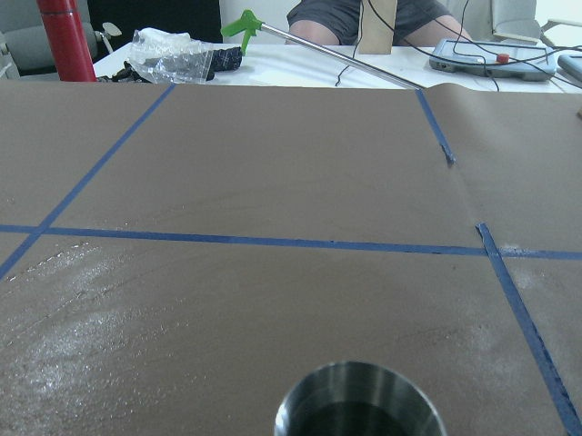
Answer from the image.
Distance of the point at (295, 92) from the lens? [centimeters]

67.7 cm

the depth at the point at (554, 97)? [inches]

25.5 in

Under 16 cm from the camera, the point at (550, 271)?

no

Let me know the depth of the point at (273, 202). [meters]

0.421 m

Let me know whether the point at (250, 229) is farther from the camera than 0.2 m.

yes

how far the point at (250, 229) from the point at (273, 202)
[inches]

1.9 in

